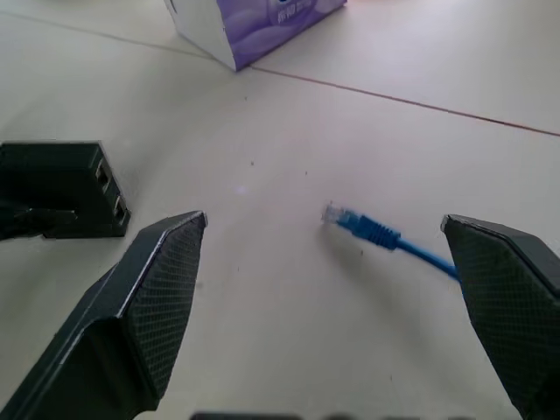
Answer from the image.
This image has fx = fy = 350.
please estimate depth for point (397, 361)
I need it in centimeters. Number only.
13.2

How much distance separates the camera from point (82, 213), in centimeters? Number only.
18.2

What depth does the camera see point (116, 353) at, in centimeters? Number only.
6.0

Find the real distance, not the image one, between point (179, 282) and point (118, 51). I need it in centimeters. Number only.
31.5

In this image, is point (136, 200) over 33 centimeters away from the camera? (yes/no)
No

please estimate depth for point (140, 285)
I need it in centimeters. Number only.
6.2

